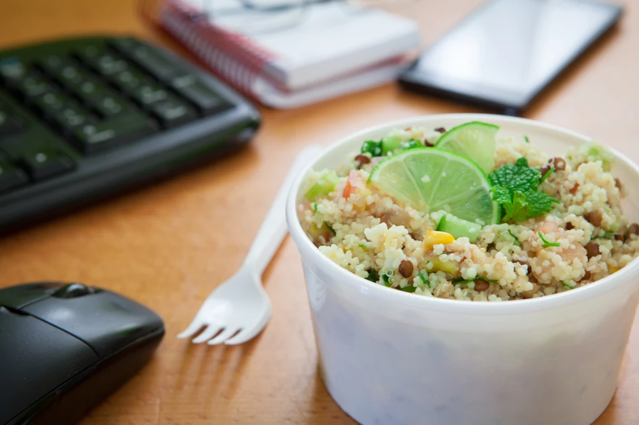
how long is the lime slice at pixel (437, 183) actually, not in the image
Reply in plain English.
Roughly 1.7 inches at its longest.

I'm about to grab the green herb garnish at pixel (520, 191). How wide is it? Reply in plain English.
Around 0.8 inches across.

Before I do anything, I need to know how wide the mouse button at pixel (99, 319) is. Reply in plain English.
I'd estimate 0.9 inches.

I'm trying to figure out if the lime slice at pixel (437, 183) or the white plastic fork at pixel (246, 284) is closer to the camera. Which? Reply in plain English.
The lime slice, I think.

